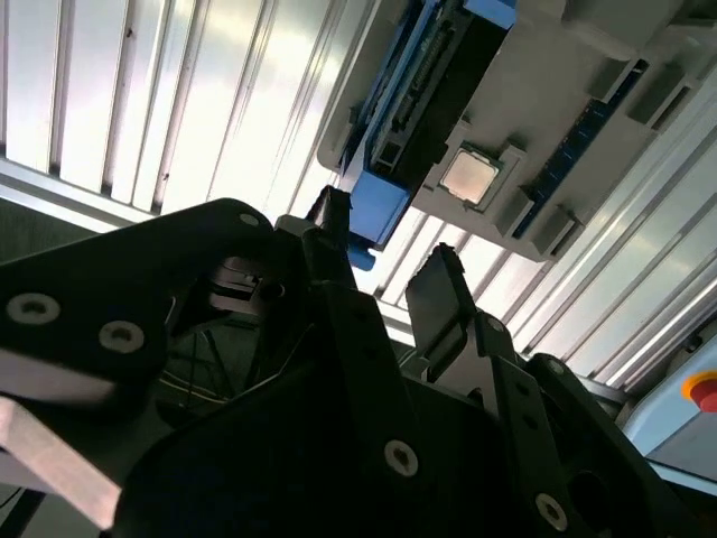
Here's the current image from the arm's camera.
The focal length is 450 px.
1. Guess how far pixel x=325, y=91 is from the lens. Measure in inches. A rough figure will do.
12 in
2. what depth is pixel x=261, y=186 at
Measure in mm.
348 mm
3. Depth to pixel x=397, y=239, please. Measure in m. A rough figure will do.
0.37 m
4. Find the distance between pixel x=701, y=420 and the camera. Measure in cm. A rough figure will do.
42 cm
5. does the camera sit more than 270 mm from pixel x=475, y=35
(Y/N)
N
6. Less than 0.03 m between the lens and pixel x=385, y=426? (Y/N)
N
